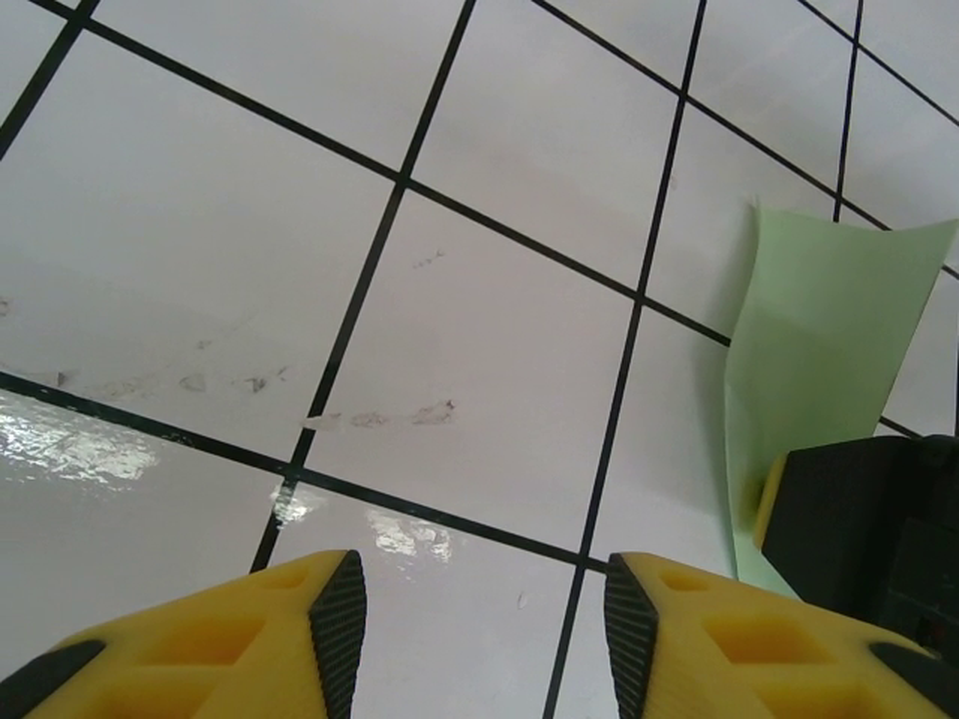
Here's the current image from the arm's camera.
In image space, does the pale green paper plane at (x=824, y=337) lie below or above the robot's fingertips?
above
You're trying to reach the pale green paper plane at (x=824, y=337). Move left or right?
right
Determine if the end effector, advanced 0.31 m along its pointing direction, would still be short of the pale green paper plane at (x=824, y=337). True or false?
false
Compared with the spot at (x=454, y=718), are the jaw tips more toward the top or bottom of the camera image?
top
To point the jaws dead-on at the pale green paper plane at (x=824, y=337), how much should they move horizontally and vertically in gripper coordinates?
right: 0.152 m, then down: 0.034 m
